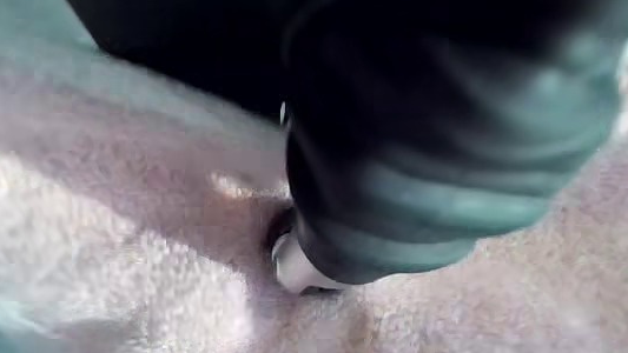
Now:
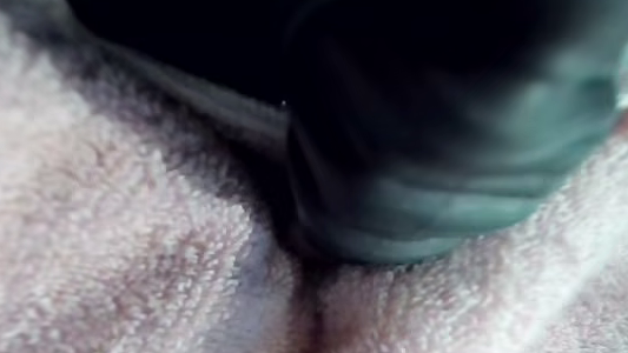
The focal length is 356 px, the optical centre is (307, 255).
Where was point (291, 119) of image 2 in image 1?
moved
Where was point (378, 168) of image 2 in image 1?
on the gripper
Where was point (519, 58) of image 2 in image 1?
on the gripper
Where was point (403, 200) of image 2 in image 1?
moved
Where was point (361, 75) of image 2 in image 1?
moved
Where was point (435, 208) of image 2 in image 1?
moved
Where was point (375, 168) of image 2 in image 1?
on the gripper
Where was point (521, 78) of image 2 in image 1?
on the gripper
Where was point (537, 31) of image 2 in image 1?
on the gripper
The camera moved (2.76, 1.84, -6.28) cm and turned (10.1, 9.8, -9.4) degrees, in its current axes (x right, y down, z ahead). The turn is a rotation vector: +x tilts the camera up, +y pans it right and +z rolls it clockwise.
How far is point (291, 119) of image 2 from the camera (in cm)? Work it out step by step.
In image 1: it moved, so can't triangulate
Estimated depth ≈ 7.8 cm
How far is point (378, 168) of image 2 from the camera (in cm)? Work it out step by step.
In image 1: it moves with the camera, so can't triangulate
Estimated depth ≈ 7.3 cm
